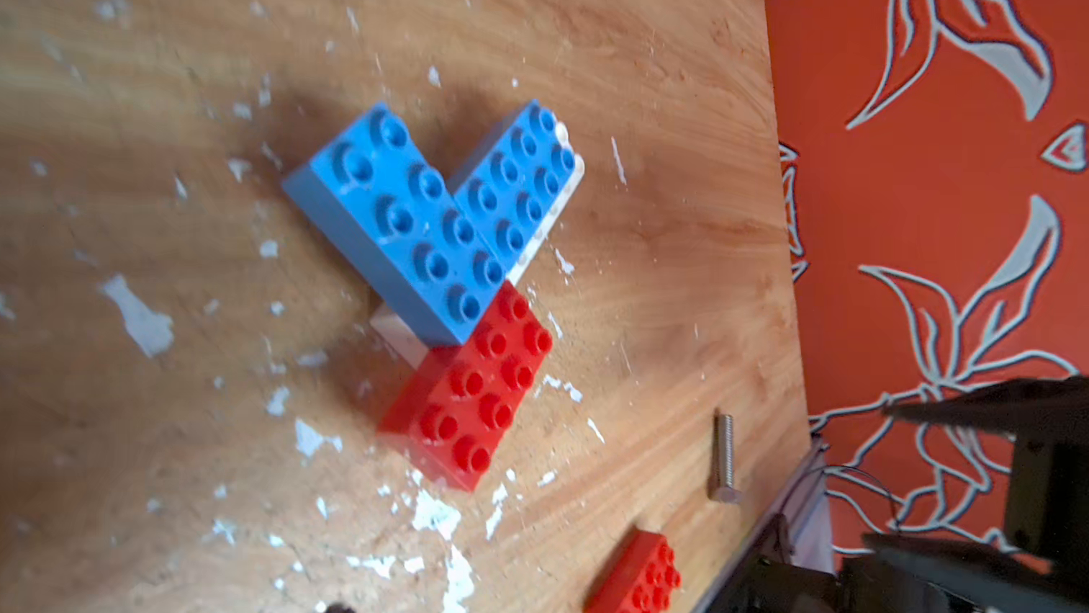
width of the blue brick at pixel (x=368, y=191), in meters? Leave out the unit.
0.034
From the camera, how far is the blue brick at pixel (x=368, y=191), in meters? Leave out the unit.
0.132
